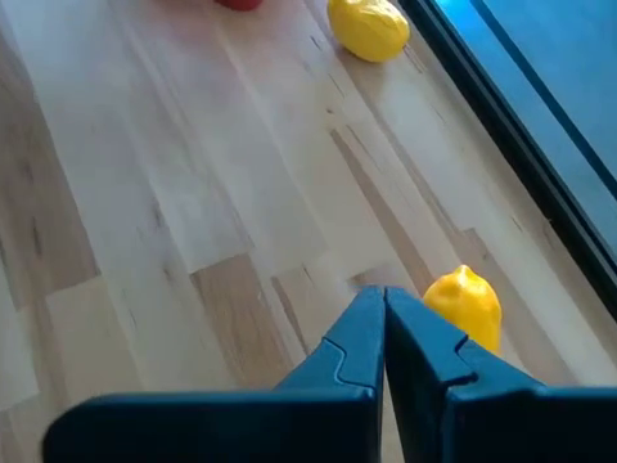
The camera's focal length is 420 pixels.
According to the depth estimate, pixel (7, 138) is 27.7 cm from the camera.
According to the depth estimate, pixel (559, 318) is 29.7 cm from the camera.
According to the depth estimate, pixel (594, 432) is 3.4 cm from the camera.
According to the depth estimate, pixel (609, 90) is 178.4 cm from the camera.
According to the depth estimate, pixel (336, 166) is 31.4 cm from the camera.
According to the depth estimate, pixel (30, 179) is 27.0 cm from the camera.
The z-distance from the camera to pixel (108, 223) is 26.7 cm.
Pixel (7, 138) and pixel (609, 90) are 225.7 cm apart.
